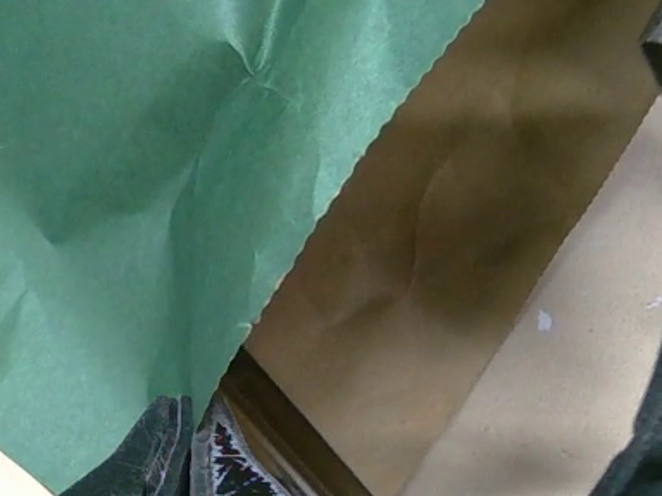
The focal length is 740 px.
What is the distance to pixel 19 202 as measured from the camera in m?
0.195

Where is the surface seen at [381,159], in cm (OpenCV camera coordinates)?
(1.7, -3.1, 26.8)

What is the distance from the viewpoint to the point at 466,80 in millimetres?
267

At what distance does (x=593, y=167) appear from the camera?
27.6cm

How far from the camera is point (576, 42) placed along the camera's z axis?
26.7 cm

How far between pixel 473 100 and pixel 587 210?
58mm

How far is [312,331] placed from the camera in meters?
0.263

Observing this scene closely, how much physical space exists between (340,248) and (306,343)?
1.40 inches

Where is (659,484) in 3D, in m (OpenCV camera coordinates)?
(0.053, 0.039, 0.127)

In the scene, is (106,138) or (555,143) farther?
(555,143)

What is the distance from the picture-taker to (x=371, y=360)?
26.6 centimetres

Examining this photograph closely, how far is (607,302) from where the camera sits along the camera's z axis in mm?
273

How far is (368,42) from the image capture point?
133 millimetres

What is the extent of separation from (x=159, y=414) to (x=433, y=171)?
6.66 inches

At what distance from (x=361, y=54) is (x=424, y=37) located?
1.2cm

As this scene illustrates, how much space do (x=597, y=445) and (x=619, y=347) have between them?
35 millimetres

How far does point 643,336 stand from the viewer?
0.270m

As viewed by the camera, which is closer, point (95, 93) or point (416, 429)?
point (95, 93)

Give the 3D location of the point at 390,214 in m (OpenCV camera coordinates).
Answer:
(0.020, -0.012, 0.269)

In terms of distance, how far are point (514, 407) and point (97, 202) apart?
163 mm
